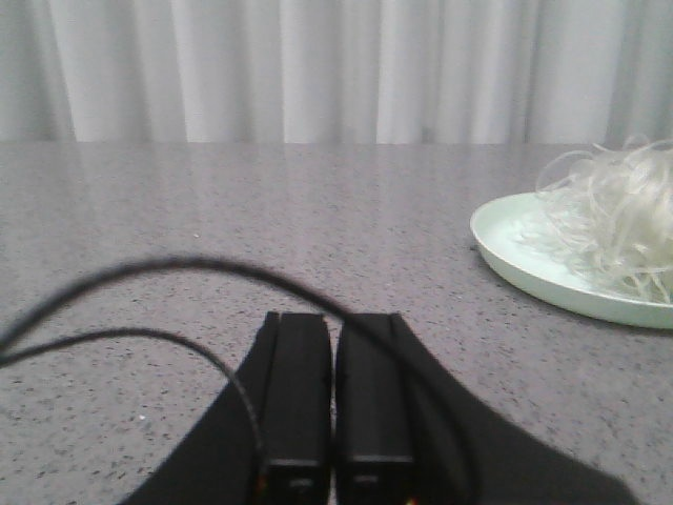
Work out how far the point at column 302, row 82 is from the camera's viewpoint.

67.8cm

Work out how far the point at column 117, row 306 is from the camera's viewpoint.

30.9cm

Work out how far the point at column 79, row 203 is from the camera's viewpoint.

48.0cm

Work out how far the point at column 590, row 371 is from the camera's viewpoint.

25.1cm

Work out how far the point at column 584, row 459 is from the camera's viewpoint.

20.2cm

